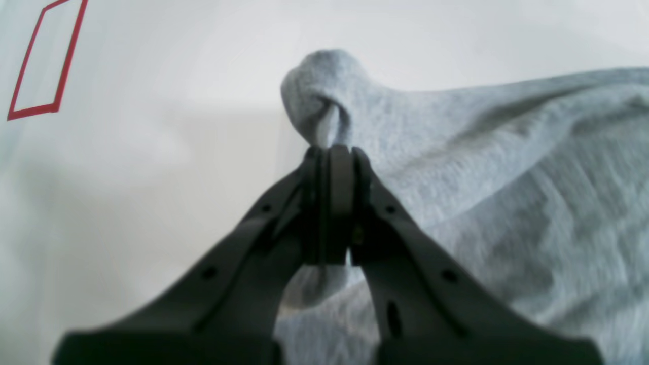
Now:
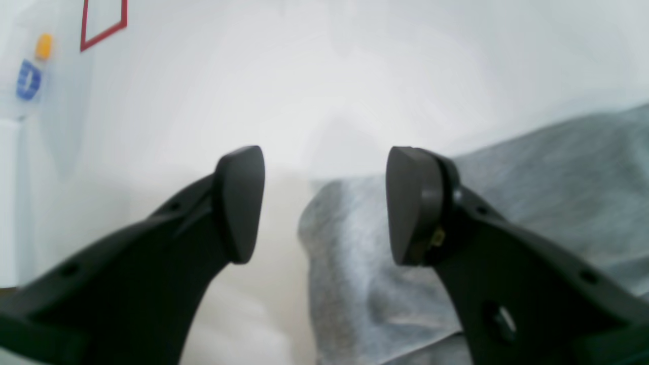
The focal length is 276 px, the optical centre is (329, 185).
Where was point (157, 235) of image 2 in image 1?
on the gripper
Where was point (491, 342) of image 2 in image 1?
on the gripper
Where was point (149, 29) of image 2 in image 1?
[87, 125]
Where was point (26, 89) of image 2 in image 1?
out of view
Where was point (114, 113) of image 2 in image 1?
[25, 201]
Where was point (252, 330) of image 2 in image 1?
out of view
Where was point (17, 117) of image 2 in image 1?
out of view
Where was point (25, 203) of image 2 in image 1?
out of view
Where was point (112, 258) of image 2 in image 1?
on the gripper
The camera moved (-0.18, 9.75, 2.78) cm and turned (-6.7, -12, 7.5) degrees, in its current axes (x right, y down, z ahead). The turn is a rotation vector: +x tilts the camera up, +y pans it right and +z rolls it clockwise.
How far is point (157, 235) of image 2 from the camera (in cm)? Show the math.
In image 1: it moves with the camera, so can't triangulate
Estimated depth ≈ 6.4 cm
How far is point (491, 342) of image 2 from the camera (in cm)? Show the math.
In image 1: it moves with the camera, so can't triangulate
Estimated depth ≈ 7.0 cm
